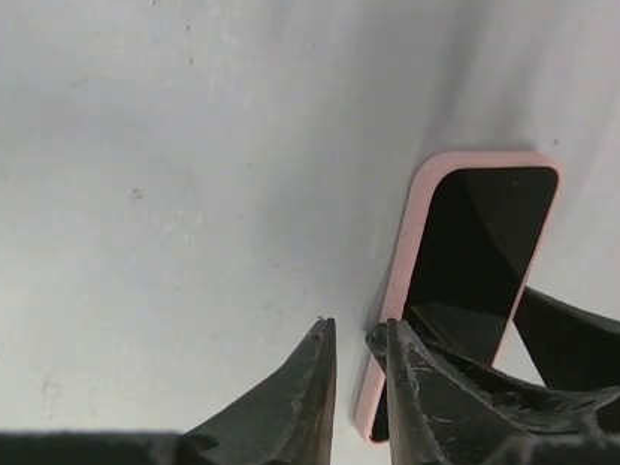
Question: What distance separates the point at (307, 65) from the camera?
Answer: 18.1 cm

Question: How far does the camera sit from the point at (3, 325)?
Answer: 17.6 cm

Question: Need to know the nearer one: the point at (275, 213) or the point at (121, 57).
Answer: The point at (121, 57)

